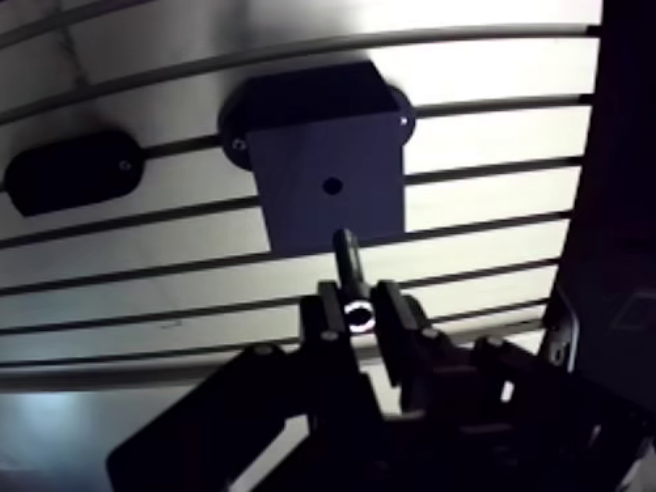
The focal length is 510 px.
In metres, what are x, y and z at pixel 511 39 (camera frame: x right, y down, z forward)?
(0.116, -0.125, 0.276)

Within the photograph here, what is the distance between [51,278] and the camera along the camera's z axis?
36.0 centimetres

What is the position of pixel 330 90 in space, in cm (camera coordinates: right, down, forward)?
(0.2, -8.0, 25.1)

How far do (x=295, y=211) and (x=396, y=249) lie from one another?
0.139 m

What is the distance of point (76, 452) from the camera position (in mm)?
528

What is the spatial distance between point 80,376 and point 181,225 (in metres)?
0.227

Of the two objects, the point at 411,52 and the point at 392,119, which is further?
the point at 411,52

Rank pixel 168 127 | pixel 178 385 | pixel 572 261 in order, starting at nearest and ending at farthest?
pixel 168 127 → pixel 178 385 → pixel 572 261

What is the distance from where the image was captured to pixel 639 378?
2.564 metres

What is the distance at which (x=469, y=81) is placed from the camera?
0.293 meters

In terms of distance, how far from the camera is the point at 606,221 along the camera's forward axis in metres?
1.703

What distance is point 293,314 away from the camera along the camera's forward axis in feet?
1.350

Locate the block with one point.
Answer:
(307, 141)

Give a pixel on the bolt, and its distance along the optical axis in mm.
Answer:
[347, 258], 194 mm

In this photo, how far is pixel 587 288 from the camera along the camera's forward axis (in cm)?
193.7

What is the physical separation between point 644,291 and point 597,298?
29.7 centimetres

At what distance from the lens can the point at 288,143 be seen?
0.761ft

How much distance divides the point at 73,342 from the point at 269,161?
298mm

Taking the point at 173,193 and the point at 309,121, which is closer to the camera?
the point at 309,121
